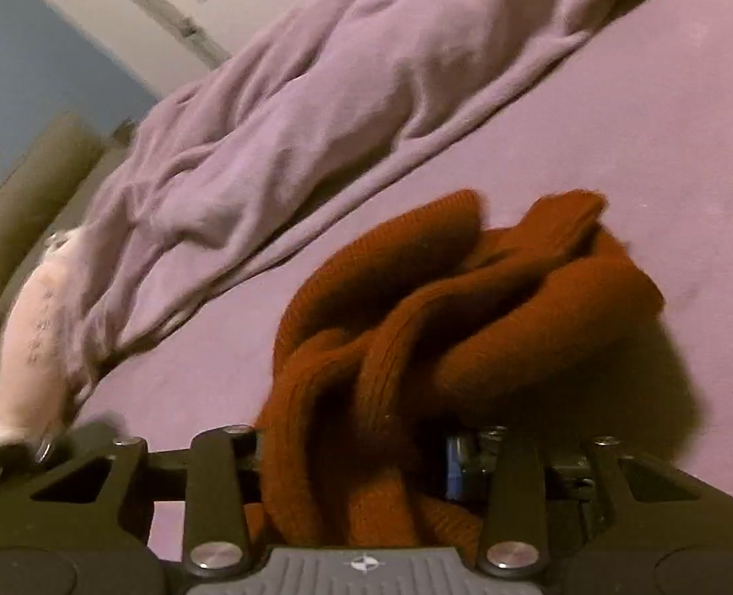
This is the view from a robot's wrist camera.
- What's the length of the vector from the rust-orange knitted garment seen at (425, 321) to point (184, 152)? Answer in a sentence.
- The distance from the rust-orange knitted garment seen at (425, 321) to point (184, 152) is 30.2 inches.
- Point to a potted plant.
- The camera can't see the potted plant from here.
